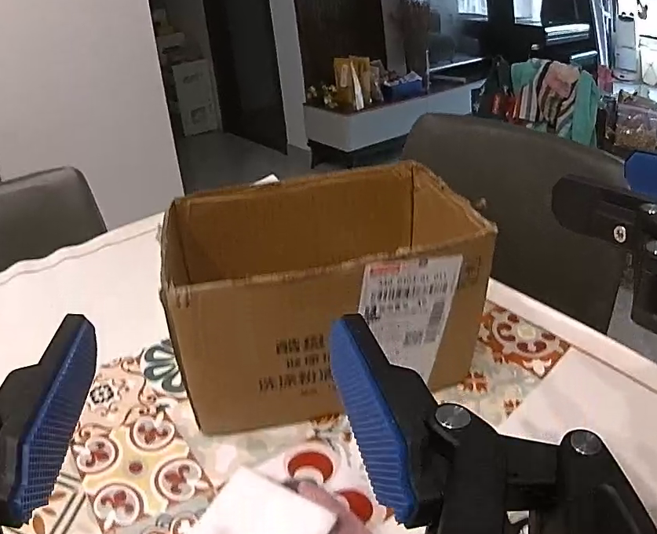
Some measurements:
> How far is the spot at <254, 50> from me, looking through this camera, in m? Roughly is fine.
Approximately 2.95 m.
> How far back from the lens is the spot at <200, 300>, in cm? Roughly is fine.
Approximately 29 cm.
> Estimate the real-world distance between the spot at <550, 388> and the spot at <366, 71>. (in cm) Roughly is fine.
Approximately 236 cm.
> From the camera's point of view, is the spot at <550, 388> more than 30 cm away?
Yes.
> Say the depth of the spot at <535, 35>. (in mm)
Approximately 3198 mm.
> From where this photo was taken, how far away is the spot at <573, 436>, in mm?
Approximately 81 mm.
